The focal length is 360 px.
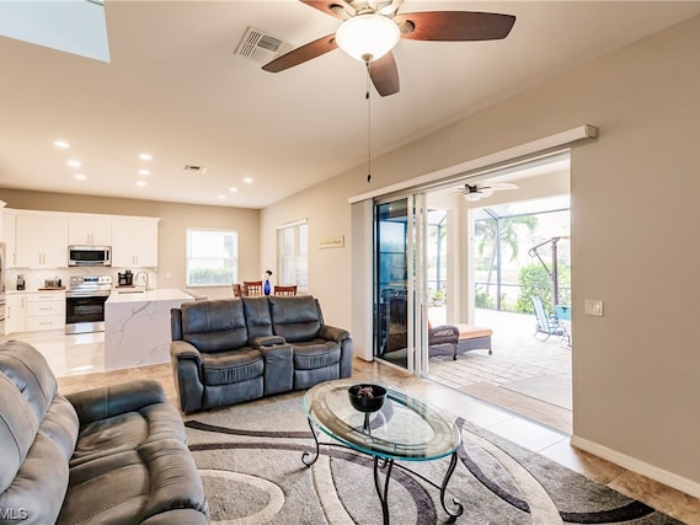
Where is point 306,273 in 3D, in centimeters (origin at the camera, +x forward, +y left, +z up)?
(700, 84, -21)

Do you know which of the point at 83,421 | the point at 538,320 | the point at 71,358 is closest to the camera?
the point at 83,421

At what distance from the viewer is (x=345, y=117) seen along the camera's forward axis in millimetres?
3654

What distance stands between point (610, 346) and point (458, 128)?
2354 millimetres

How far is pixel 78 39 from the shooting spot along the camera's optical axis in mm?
2494

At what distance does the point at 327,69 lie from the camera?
277 centimetres

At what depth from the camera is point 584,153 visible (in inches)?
107

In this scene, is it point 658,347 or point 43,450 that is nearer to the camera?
point 43,450

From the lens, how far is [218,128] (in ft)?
12.8

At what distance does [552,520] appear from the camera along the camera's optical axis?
6.34 feet

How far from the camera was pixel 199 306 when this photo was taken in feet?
12.2

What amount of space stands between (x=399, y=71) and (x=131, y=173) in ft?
16.0

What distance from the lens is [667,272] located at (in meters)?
2.32

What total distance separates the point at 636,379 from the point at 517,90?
2.36 m

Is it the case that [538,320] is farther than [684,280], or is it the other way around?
[538,320]

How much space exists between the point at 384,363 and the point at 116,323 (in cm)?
349

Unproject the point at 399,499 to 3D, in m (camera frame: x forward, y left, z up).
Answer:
(2.07, -0.28, -1.34)

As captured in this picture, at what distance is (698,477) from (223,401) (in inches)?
132

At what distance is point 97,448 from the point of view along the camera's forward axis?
1.76 metres

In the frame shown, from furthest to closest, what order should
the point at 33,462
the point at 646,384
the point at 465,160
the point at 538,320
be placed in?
the point at 538,320 → the point at 465,160 → the point at 646,384 → the point at 33,462

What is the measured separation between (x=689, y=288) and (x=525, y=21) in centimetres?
188

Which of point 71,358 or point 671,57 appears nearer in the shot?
point 671,57

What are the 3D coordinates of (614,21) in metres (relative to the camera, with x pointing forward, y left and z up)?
(2.26, -1.61, 1.47)
